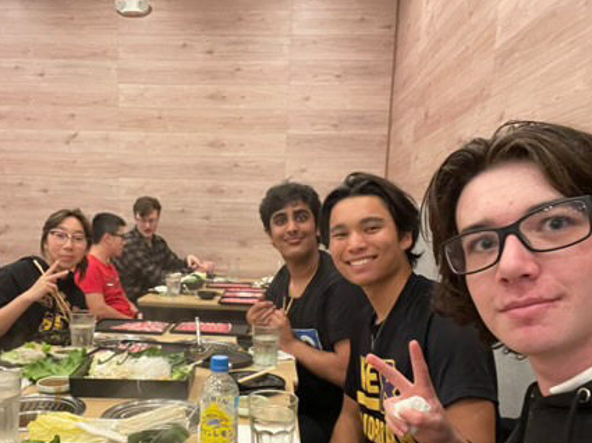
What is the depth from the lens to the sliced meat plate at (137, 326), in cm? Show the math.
Edge pixels: (96, 327), (169, 327)
Real span across the view ≈ 36.7 cm
Apparent span = 169 - 96 = 73 px
Focal length ≈ 530 px
Depth = focal length × real span / apparent span = 530 × 36.7 / 73 = 266.5 cm
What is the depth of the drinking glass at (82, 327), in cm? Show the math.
Edge pixels: (86, 310), (86, 350)
Real span across the view ≈ 16.6 cm
Apparent span = 350 - 310 = 40 px
Depth = focal length × real span / apparent span = 530 × 16.6 / 40 = 219.9 cm
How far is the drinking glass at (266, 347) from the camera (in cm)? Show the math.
Edge pixels: (263, 326), (265, 368)
Real span across the view ≈ 16.2 cm
Apparent span = √((265 - 263)² + (368 - 326)²) = 42 px
Depth = focal length × real span / apparent span = 530 × 16.2 / 42 = 204.4 cm
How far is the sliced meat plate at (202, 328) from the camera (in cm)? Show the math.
Edge pixels: (173, 326), (232, 329)
Real span across the view ≈ 29.8 cm
Apparent span = √((232 - 173)² + (329 - 326)²) = 59 px
Depth = focal length × real span / apparent span = 530 × 29.8 / 59 = 267.7 cm
